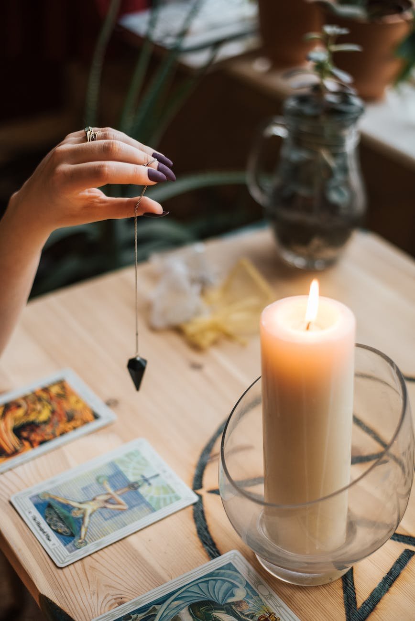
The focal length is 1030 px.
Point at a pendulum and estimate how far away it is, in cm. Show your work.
Pixel: (138, 360)
Opposite edges: (136, 389), (143, 165)
Size in the image = sqrt((143 - 136)^2 + (389 - 165)^2) = 224 px
Actual size: about 19.3 cm
Distance = focal length * actual size / size in the image = 1030 * 19.3 / 224 = 88.7 cm
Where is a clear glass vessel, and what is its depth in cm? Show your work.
Pixel: (311, 177)
Opposite edges: (306, 268), (315, 94)
Size in the image = sqrt((315 - 306)^2 + (268 - 94)^2) = 174 px
Actual size: about 19.7 cm
Distance = focal length * actual size / size in the image = 1030 * 19.7 / 174 = 116.6 cm
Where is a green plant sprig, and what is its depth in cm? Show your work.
Pixel: (326, 61)
Opposite edges: (320, 91), (334, 25)
Size in the image = sqrt((334 - 320)^2 + (91 - 25)^2) = 67 px
Actual size: about 7.3 cm
Distance = focal length * actual size / size in the image = 1030 * 7.3 / 67 = 112.2 cm
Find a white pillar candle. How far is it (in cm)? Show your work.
Pixel: (307, 419)
Opposite edges: (307, 553), (316, 281)
Size in the image = sqrt((316 - 307)^2 + (553 - 281)^2) = 272 px
Actual size: about 20.1 cm
Distance = focal length * actual size / size in the image = 1030 * 20.1 / 272 = 76.1 cm
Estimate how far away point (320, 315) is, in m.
0.759
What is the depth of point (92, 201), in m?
0.835
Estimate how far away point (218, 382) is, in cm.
103.0
